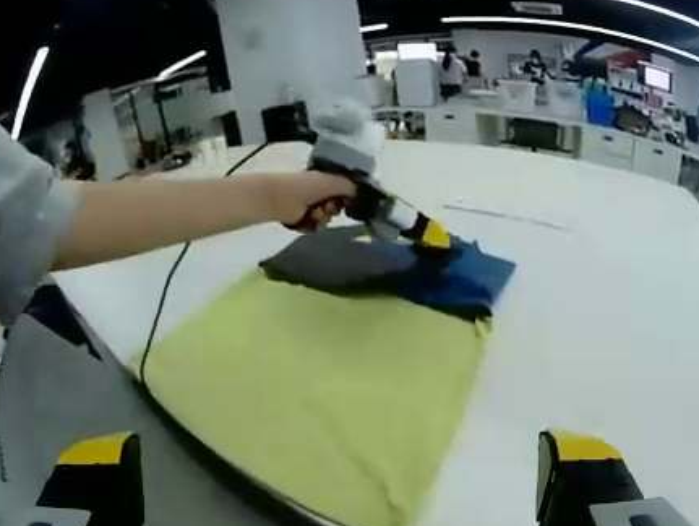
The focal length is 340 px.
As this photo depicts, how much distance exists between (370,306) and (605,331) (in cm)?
28.6

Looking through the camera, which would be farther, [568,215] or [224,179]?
[568,215]

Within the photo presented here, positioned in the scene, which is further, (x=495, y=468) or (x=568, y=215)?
(x=568, y=215)

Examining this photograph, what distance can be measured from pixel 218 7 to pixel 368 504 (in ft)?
13.076

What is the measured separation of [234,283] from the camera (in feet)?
1.608

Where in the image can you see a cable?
(159, 312)

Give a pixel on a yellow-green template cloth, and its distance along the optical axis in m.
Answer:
(320, 385), 0.308 m

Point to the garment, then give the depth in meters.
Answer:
[386,265], 0.475 meters

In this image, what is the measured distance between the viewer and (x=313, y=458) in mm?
240

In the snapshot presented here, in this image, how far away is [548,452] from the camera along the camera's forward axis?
0.277 ft

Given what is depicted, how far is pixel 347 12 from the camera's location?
2.855 meters

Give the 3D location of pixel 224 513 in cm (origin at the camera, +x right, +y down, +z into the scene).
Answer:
(-10.1, 20.1, 21.0)

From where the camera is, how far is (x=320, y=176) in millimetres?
329

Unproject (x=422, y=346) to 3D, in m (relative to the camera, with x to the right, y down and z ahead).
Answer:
(0.074, 0.084, 0.336)

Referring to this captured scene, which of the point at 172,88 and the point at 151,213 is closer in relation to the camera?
the point at 151,213

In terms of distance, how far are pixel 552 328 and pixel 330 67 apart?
10.446 feet

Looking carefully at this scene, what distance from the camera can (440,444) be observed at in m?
0.237

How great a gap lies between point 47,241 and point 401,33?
7.056 m

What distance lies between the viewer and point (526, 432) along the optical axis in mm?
230

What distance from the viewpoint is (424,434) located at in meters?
0.247
